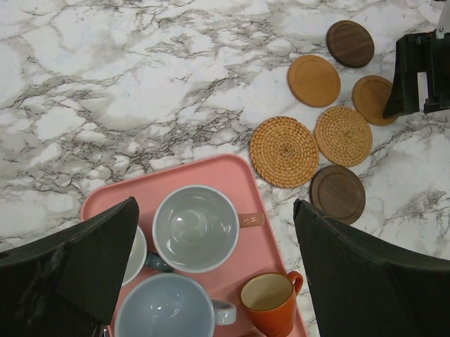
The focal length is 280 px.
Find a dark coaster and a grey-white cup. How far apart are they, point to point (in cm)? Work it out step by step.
Dark coaster: at (350, 45), depth: about 46.6 cm
Grey-white cup: at (167, 305), depth: about 29.4 cm
Gap in the image plane: about 45.4 cm
Depth gap = 46.6 - 29.4 = 17.2 cm
Straight-line distance = sqrt(gap in the image plane^2 + depth gap^2) = sqrt(45.4^2 + 17.2^2) = 48.5 cm
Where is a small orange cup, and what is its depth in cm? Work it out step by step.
Location: (269, 294)
Opposite edges: (242, 304), (296, 304)
Apparent span = 296 - 242 = 54 px
Real span: about 6.1 cm
Depth = focal length * real span / apparent span = 280 * 6.1 / 54 = 31.6 cm
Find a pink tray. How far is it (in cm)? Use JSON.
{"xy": [226, 172], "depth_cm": 37.8}
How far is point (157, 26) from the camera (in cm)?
40.7
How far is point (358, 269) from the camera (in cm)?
7.8
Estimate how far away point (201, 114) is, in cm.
39.2
